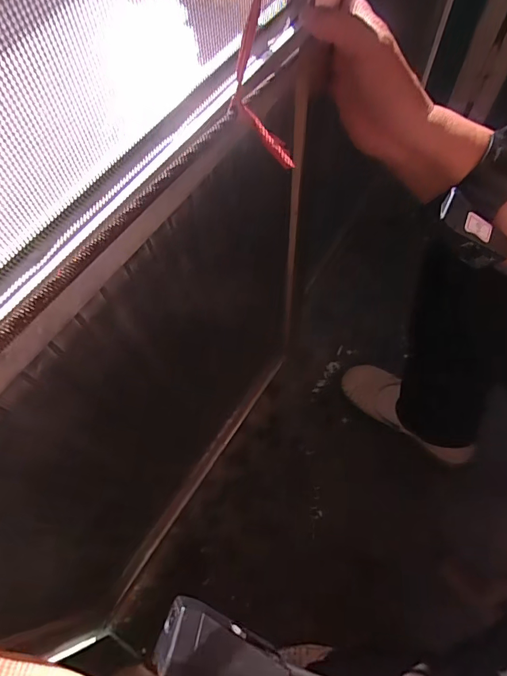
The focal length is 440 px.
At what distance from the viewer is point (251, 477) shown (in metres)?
0.78

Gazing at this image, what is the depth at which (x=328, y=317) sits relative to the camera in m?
0.86

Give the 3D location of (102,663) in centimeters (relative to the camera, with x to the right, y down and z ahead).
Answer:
(-21.3, 45.8, 62.7)

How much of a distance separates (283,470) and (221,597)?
21.8cm

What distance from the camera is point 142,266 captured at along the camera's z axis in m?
0.29

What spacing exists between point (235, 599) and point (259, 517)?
0.413 feet

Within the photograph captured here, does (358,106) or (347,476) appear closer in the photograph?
(358,106)

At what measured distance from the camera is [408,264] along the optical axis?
0.95 m

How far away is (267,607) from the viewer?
692mm

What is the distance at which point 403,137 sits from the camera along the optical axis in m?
0.31

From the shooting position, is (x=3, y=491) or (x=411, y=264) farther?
(x=411, y=264)

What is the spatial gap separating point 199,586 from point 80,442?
1.600 ft

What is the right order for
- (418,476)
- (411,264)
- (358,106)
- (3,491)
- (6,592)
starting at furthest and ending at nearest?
1. (411,264)
2. (418,476)
3. (6,592)
4. (358,106)
5. (3,491)

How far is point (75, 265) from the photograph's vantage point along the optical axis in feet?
0.60

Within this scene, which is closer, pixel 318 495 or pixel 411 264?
pixel 318 495

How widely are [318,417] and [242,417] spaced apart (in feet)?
0.51

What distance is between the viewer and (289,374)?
847 millimetres

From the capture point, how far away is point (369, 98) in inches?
11.79

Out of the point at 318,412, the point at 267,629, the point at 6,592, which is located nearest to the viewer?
the point at 6,592

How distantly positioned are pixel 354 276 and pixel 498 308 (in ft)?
1.64

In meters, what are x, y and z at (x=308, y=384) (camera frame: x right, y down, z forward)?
(0.107, 0.090, 0.846)

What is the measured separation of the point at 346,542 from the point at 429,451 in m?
0.20

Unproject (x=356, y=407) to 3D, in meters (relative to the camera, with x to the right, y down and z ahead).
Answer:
(0.190, 0.127, 0.811)
